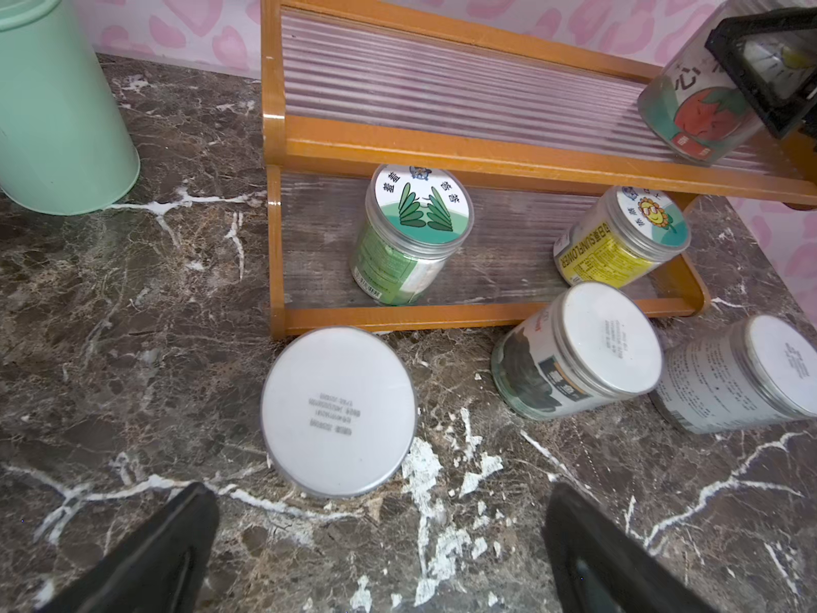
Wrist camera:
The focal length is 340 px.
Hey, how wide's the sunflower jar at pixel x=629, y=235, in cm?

7.9 cm

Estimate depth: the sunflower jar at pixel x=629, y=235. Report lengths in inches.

12.2 in

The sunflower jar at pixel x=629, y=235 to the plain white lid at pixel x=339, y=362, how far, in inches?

11.4 in

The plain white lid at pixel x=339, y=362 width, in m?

0.082 m

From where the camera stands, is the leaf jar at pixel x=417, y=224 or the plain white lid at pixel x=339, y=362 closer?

the plain white lid

